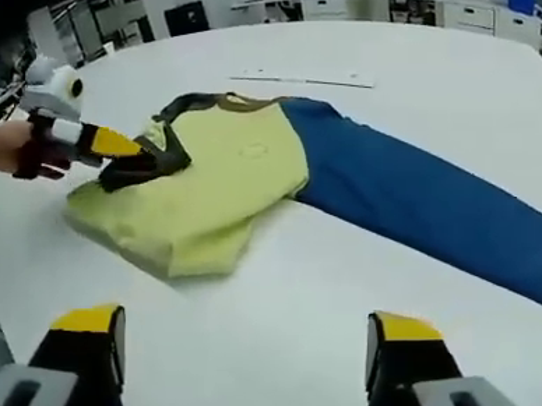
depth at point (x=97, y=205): 27.5 cm
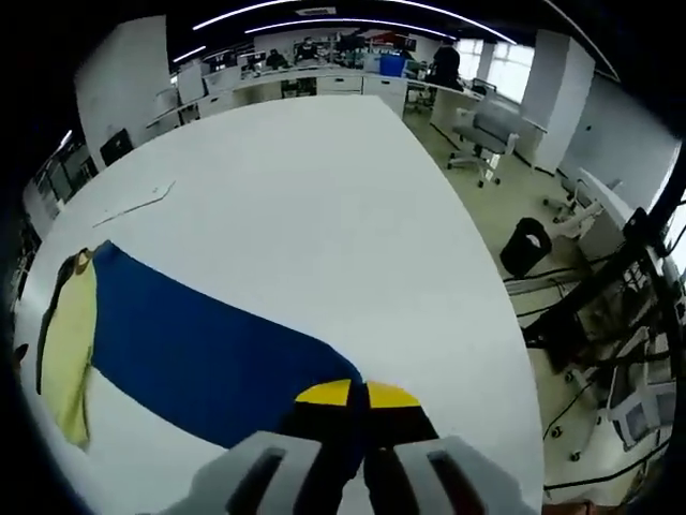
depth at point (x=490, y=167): 201.4 cm
